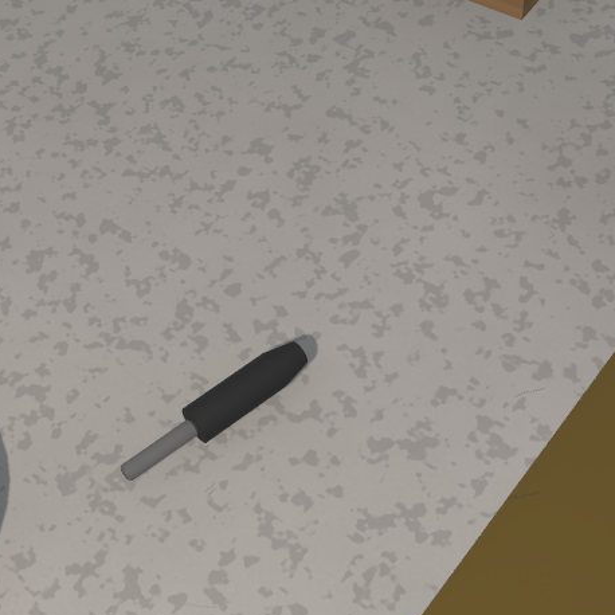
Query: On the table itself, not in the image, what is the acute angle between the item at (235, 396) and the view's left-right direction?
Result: About 39 degrees.
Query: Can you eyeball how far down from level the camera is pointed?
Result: About 53 degrees.
